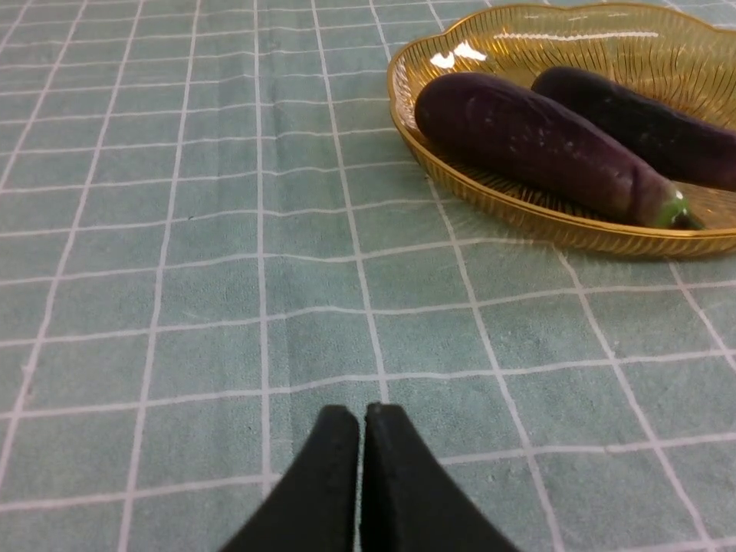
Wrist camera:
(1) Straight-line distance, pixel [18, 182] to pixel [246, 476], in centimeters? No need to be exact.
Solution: 24 centimeters
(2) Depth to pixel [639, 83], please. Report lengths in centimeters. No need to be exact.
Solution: 45 centimeters
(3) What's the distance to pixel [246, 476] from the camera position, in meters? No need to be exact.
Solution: 0.24 meters
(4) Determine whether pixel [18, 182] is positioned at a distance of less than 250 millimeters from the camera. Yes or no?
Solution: no
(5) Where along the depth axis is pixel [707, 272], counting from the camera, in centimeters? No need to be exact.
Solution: 32 centimeters
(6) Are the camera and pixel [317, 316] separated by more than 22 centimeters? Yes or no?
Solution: yes
